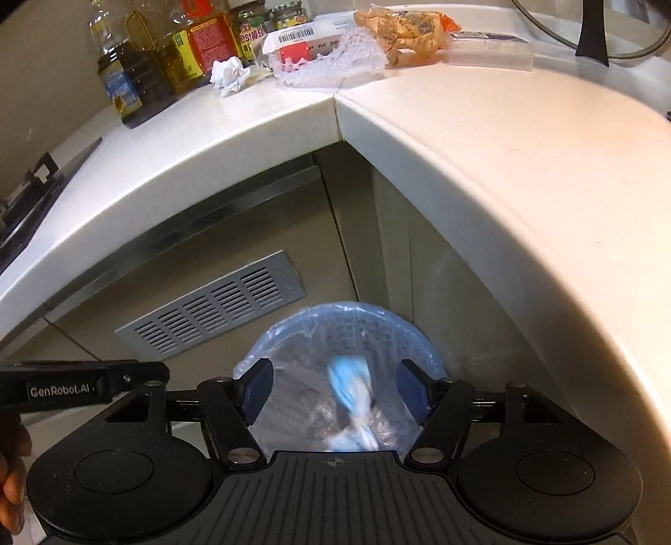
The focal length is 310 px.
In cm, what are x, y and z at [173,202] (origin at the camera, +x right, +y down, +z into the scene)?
(-12.4, -6.8, 21.2)

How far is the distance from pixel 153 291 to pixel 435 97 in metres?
0.307

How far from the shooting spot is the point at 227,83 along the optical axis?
0.960 feet

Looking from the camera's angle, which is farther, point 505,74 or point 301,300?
point 301,300

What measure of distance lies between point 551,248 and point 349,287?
31.5 centimetres

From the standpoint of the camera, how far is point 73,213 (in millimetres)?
219

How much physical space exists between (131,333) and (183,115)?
0.273 meters

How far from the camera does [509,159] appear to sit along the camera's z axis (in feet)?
0.369

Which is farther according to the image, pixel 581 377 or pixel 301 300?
pixel 301 300

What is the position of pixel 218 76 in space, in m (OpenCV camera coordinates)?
(-0.137, -0.252, 0.288)

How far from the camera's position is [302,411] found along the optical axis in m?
0.413

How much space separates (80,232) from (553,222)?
0.302 meters

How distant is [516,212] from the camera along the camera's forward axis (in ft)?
0.305

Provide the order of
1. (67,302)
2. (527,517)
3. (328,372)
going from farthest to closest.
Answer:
1. (328,372)
2. (67,302)
3. (527,517)

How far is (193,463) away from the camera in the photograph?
5.1 centimetres

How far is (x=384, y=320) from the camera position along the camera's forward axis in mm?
358

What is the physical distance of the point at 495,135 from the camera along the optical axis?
12.7cm

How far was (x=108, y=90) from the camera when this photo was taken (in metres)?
0.333

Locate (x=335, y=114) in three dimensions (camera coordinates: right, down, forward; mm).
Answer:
(1, -131, 208)

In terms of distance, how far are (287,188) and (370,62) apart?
0.431ft

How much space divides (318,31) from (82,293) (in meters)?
0.367

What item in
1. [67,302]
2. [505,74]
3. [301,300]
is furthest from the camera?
[301,300]
